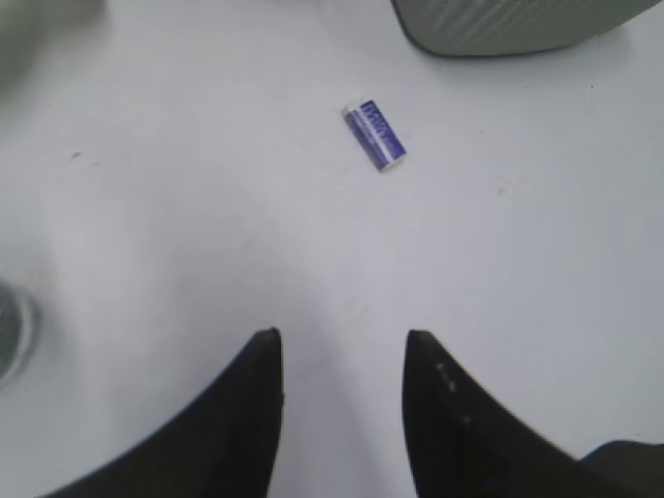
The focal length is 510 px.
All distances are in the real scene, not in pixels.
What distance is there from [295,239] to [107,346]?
112mm

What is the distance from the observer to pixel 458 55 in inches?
14.06

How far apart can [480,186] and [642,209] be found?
136 millimetres

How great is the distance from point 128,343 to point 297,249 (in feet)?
0.331

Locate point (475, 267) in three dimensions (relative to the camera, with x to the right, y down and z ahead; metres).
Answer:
(0.092, 0.024, 0.327)

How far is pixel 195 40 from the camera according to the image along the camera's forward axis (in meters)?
0.308

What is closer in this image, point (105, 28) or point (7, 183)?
point (7, 183)

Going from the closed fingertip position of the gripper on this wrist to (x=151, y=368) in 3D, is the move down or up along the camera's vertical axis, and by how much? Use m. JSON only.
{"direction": "down", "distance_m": 0.034}

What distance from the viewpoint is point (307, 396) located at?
276 millimetres

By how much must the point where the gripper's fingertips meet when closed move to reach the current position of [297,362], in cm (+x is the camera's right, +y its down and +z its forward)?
(-2.2, 3.8, 15.9)

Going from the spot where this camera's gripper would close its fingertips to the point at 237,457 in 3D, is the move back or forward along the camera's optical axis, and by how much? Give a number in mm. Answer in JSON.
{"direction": "back", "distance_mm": 45}

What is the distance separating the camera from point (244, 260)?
11.16 inches

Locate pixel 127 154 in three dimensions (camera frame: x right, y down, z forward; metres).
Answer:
(-0.112, -0.041, 0.279)

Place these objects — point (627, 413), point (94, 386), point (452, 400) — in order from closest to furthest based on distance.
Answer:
1. point (452, 400)
2. point (94, 386)
3. point (627, 413)

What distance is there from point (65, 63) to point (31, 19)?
0.103ft

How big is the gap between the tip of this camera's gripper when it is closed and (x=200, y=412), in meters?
0.045

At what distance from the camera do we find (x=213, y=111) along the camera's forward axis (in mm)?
300

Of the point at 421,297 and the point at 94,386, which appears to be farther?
the point at 421,297

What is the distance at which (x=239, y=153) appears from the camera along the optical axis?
29.8 centimetres

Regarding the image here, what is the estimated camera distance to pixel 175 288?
0.269 metres

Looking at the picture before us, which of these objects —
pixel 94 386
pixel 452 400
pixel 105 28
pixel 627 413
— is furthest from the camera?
pixel 627 413

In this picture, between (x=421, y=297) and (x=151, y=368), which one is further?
(x=421, y=297)

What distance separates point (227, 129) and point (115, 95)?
0.062 m

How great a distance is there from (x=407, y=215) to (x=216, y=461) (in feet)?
0.865

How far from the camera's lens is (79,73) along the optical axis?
0.282m

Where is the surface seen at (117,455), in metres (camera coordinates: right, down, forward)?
(-0.101, 0.107, 0.243)

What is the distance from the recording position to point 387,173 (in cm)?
32.5
